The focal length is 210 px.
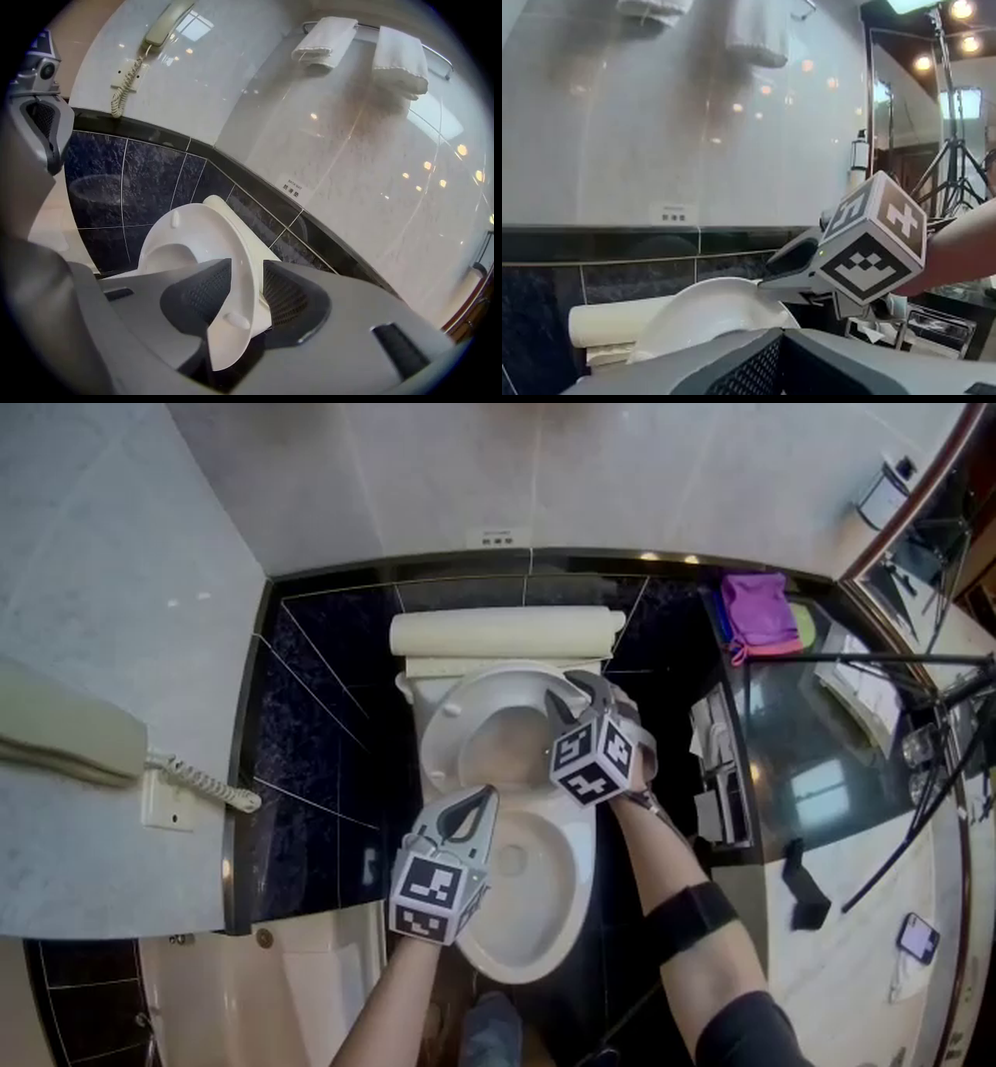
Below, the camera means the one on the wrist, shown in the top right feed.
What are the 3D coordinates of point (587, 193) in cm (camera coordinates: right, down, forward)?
(-29.3, -1.4, 34.3)

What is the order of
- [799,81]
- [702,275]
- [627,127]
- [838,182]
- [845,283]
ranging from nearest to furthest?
[845,283] < [627,127] < [702,275] < [799,81] < [838,182]

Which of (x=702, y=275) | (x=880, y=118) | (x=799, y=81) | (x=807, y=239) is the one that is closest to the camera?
(x=807, y=239)

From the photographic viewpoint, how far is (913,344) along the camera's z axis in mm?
319

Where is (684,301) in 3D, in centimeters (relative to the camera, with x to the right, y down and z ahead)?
(-8.9, 13.6, 25.7)

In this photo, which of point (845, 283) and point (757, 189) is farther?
point (757, 189)

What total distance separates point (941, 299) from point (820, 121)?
24.29 inches

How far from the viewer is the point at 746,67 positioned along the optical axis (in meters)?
0.509

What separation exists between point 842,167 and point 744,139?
16.52 inches

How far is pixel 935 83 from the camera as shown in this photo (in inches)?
33.67

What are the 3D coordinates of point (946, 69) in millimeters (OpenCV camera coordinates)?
(657, -477, 492)

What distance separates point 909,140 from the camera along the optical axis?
3.300 feet

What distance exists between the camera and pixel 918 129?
0.968m

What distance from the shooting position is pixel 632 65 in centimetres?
37.2

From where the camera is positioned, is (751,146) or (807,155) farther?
(807,155)

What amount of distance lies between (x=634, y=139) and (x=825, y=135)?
1.865 ft

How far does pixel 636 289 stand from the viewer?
15.09 inches

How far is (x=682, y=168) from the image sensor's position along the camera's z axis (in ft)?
1.440

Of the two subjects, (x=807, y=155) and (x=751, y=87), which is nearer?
(x=751, y=87)

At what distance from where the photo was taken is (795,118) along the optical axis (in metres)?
0.603

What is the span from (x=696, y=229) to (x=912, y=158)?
117.3 cm

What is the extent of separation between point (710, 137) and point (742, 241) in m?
0.257

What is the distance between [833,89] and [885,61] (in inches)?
23.20
